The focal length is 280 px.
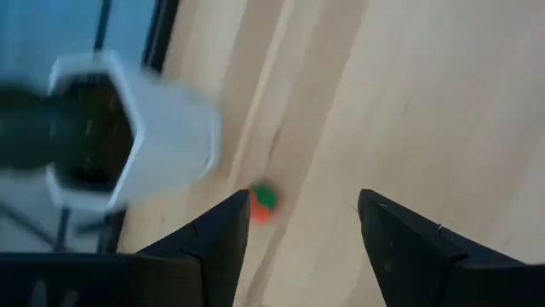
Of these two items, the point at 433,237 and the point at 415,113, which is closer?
the point at 433,237

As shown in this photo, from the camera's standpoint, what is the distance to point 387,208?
8.5 cm

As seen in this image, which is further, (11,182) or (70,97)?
(11,182)

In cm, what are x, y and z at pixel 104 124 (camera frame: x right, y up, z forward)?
(-14.7, 2.7, 23.5)

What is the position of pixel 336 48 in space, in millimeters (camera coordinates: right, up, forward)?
(66, 116, 296)

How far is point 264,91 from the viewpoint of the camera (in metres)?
0.32

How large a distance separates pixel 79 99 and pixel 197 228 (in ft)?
0.73

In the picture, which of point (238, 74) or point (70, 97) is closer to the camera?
point (70, 97)

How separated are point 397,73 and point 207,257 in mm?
275

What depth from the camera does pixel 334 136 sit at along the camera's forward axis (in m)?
0.30

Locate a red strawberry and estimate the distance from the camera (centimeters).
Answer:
[261, 203], 29.4 centimeters

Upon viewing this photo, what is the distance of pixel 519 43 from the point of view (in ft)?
0.81

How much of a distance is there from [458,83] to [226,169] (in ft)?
0.86

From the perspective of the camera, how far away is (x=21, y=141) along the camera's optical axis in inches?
7.16

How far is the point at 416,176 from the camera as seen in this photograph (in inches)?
10.89

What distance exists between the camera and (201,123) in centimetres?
31.9

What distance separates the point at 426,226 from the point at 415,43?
0.854 feet

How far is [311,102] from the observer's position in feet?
1.00
